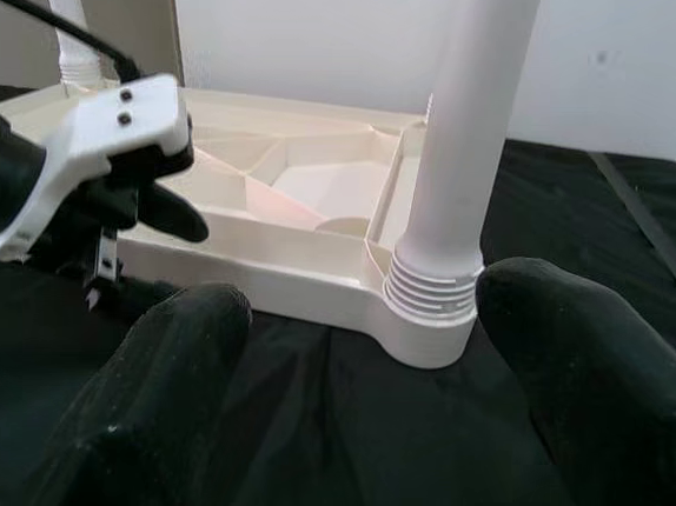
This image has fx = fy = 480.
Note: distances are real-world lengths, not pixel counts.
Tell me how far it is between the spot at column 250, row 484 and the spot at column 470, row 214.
13.2 cm.
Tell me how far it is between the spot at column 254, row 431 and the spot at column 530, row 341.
13.4 cm.
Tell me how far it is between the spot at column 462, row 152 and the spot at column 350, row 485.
13.1 cm.
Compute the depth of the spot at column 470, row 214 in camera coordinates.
19.7 cm.
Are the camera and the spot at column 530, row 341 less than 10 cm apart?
Yes.
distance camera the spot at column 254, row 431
18.4 cm.
